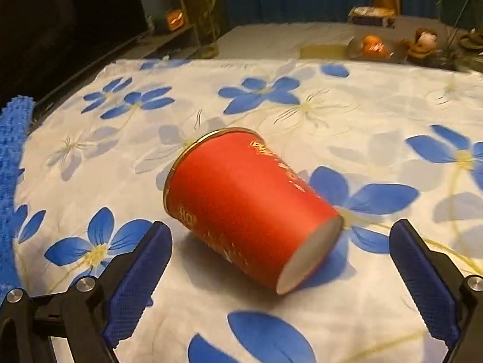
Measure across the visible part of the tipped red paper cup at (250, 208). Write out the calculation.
Real size ≈ 5.7 cm
Endpoints: (216, 252), (286, 164)
Size in pixels = √((286 − 216)² + (252 − 164)²) = 112 px
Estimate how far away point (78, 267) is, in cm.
16.0
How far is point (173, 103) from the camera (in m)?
0.336
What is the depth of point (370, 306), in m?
0.130
